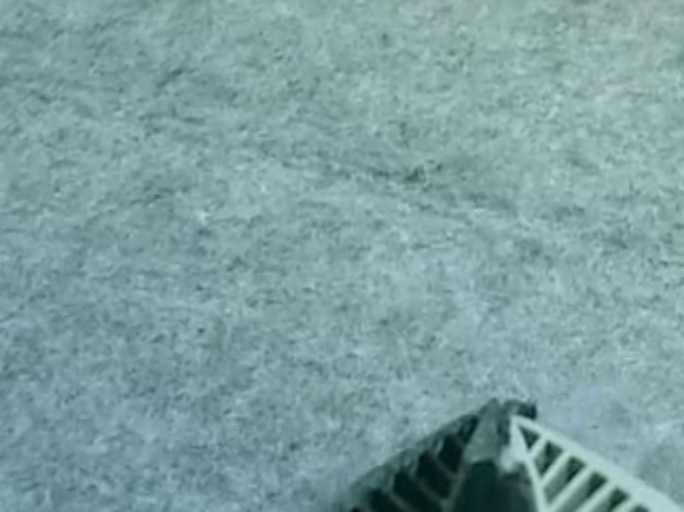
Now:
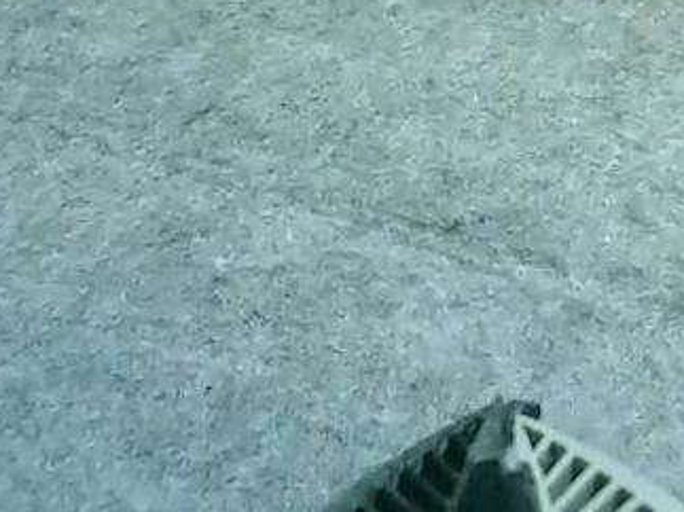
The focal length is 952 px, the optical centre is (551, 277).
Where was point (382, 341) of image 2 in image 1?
[354, 281]
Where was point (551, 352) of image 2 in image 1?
[505, 286]
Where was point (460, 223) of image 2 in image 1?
[420, 171]
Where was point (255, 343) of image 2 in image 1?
[240, 288]
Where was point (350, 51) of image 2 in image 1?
[308, 9]
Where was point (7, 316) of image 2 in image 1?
[10, 271]
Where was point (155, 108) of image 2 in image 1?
[128, 70]
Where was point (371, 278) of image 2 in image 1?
[341, 224]
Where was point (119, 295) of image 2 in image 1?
[112, 248]
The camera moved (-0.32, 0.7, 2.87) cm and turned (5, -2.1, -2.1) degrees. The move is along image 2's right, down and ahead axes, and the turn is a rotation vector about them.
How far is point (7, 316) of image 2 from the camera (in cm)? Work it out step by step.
In image 1: (10, 271)
Lens distortion: small
With the camera's turn undone = (10, 271) rotated by (-5, 2.1, 2.1) degrees = (53, 335)
Parallax in x = 53 - 7 = 46 px
Pixels from centre = 53 - 551 = -498 px
Depth = (focal length × move right - pixels from centre × move ahead) / parallax = (952 × (-0.32) - (-498) × 2.87) / 46 = (-304.64 - (-1429.26)) / 46 = 1124.62 / 46 = 24.4 cm
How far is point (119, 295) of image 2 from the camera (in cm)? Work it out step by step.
In image 1: (112, 248)
Lens distortion: small
With the camera's turn undone = (112, 248) rotated by (-5, 2.1, 2.1) degrees = (153, 316)
Parallax in x = 153 - 119 = 34 px
Pixels from centre = 153 - 551 = -398 px
Depth = (focal length × move right - pixels from centre × move ahead) / parallax = (952 × (-0.32) - (-398) × 2.87) / 34 = (-304.64 - (-1142.26)) / 34 = 837.62 / 34 = 24.6 cm
